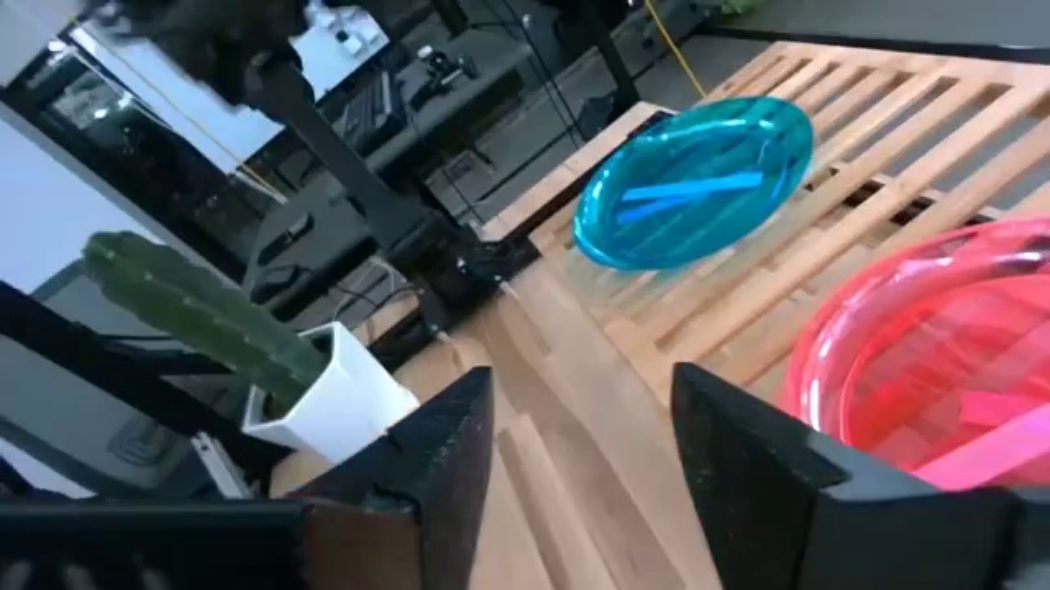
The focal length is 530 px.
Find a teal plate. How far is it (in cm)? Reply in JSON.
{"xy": [706, 174], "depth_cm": 34.9}
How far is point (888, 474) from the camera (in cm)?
6.2
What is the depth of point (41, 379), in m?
1.415
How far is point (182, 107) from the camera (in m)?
2.804
